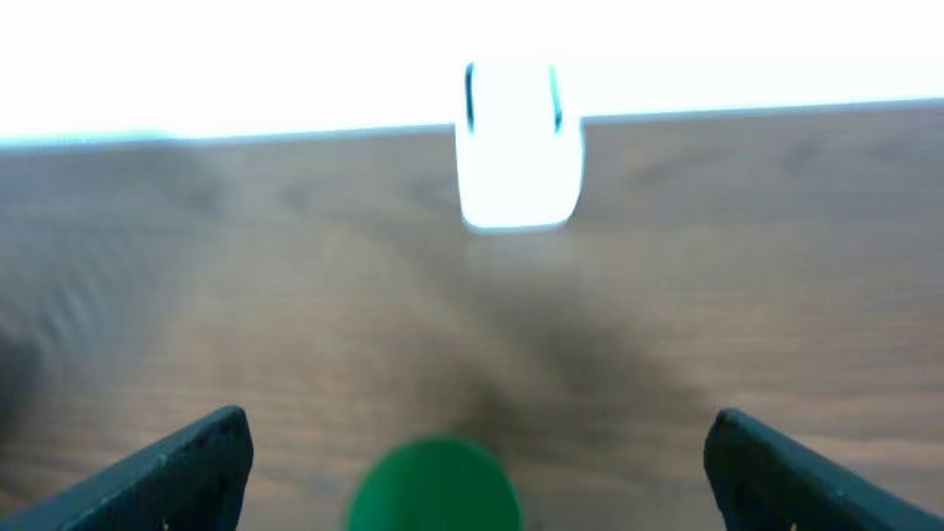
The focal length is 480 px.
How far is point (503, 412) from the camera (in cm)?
27.5
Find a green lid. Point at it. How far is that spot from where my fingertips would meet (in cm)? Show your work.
Where the fingertips would meet: pixel (470, 435), depth ≈ 9.5 cm
Green lid: pixel (437, 487), depth ≈ 18.6 cm
Forward = object depth - fingertip depth = 18.6 - 9.5 = 9.1 cm
Right of the fingertips ≈ -1.4 cm
Down from the fingertips ≈ 5.2 cm
Distance = √(forward² + right² + down²) = √(9.1² + (-1.4)² + 5.2²) = 10.6 cm
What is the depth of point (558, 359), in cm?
29.4
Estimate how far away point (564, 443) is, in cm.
26.2
